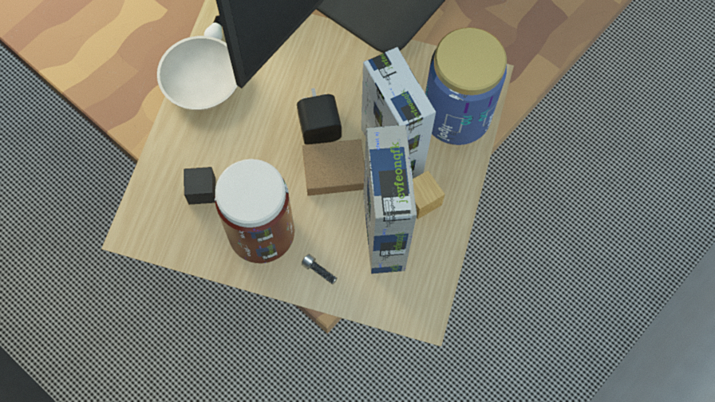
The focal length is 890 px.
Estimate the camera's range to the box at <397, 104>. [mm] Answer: 882 millimeters.
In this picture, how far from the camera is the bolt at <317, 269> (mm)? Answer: 971 millimeters.
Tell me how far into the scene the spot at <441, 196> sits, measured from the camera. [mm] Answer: 981 millimeters.
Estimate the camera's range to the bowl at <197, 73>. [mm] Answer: 1066 millimeters.
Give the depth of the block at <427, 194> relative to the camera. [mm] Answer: 980 millimeters.
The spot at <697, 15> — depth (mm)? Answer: 2072 millimeters.
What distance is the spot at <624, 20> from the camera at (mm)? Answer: 2065 millimeters.
